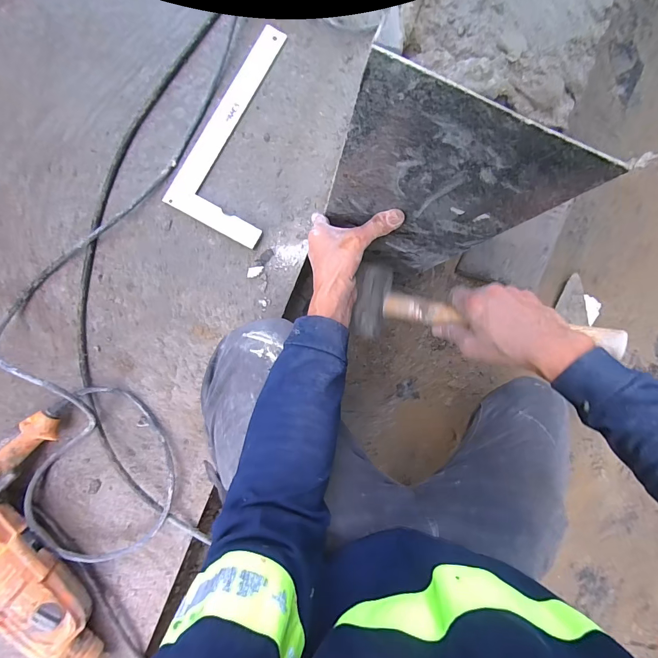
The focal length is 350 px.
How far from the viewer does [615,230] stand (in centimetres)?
85.1

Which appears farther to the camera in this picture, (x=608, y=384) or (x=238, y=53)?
(x=238, y=53)

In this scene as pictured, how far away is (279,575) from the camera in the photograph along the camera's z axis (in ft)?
0.852

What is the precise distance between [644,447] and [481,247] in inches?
22.11

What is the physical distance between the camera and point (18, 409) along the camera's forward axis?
0.560 m

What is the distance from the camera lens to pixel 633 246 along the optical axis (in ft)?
2.850

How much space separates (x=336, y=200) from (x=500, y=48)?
218 mm

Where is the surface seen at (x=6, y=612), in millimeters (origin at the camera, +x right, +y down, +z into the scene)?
(-439, 385, 477)

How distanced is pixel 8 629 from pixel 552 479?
0.787 m

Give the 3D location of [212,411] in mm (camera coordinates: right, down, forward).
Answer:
(-139, 98, 416)

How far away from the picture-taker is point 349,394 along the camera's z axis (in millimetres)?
751

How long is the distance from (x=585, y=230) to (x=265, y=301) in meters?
0.778

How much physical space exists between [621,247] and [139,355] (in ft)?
3.589

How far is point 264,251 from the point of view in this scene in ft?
1.952

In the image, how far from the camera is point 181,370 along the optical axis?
57.9cm

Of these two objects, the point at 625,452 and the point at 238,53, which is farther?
the point at 238,53

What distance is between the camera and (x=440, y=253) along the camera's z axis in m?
0.458

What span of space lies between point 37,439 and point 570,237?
112.1 centimetres

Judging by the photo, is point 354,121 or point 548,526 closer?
point 354,121

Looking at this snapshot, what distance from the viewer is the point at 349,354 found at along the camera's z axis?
0.759 meters

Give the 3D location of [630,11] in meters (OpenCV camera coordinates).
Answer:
(0.756, -0.795, 0.880)

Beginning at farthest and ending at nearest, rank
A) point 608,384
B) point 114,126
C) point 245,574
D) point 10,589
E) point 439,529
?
point 114,126
point 10,589
point 439,529
point 608,384
point 245,574

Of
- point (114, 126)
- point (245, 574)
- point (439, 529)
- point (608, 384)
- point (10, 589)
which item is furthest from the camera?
point (114, 126)
